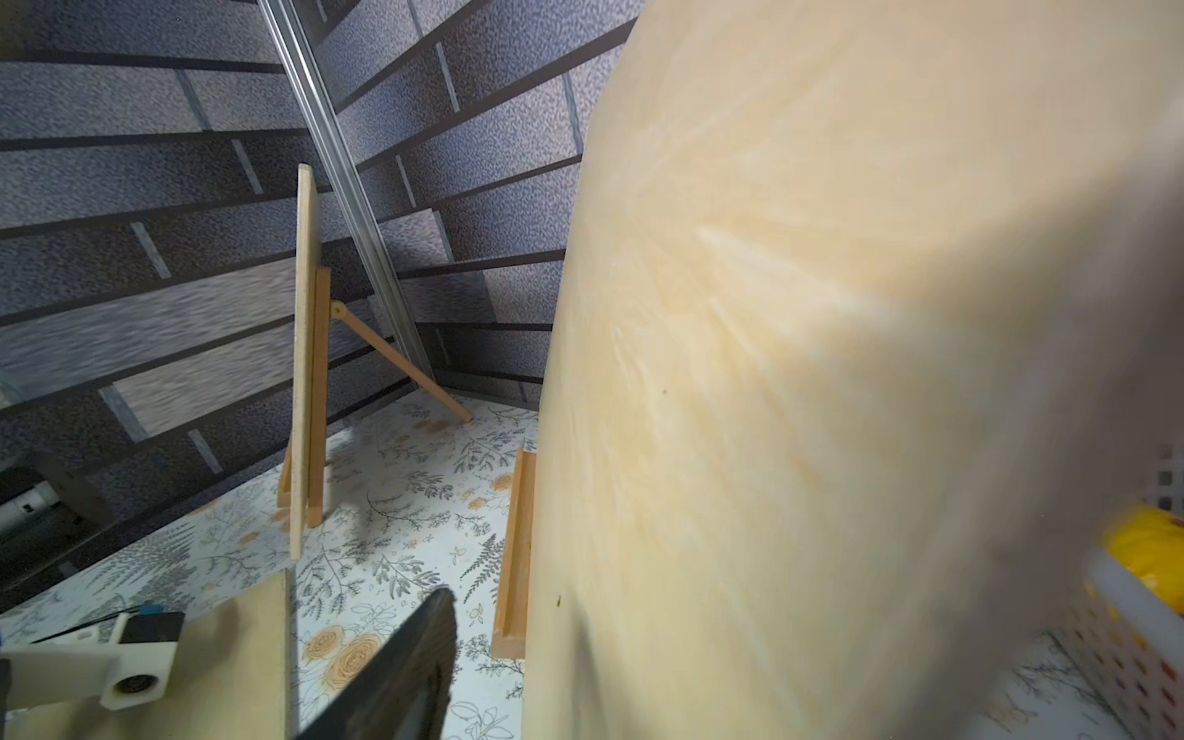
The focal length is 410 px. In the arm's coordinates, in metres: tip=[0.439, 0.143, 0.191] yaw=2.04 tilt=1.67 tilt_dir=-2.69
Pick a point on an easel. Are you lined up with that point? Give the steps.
Easel: at (301, 466)
Going straight down, the gripper lands: below the image
Offset right in the image ≈ -0.310 m
Offset up in the image ≈ 0.267 m
Image right, in the arm's axes = (cos(yaw), sin(yaw)) = (cos(2.04), sin(2.04)) = (-0.452, 0.892)
Image up, in the arm's axes = (-sin(yaw), cos(yaw)) = (-0.892, -0.452)
Move = offset right × image right + offset up × image up = -0.310 × (-0.452, 0.892) + 0.267 × (-0.892, -0.452) = (-0.098, -0.397) m
Goal = tip + move = (0.439, 0.143) + (-0.098, -0.397) = (0.341, -0.254) m
Distance to move = √((-0.098)² + (-0.397)²) = 0.409 m
Lined up (within 0.02 m)? 0.409 ≥ 0.02, so no
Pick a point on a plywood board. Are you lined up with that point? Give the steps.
Plywood board: at (224, 700)
Going straight down, the gripper lands: below the image
Offset right in the image ≈ -0.323 m
Offset up in the image ≈ 0.132 m
Image right, in the arm's axes = (cos(yaw), sin(yaw)) = (cos(2.04), sin(2.04)) = (-0.452, 0.892)
Image up, in the arm's axes = (-sin(yaw), cos(yaw)) = (-0.892, -0.452)
Move = offset right × image right + offset up × image up = -0.323 × (-0.452, 0.892) + 0.132 × (-0.892, -0.452) = (0.028, -0.348) m
Goal = tip + move = (0.439, 0.143) + (0.028, -0.348) = (0.467, -0.205) m
Distance to move = √(0.028² + (-0.348)²) = 0.349 m
Lined up (within 0.02 m)? 0.349 ≥ 0.02, so no
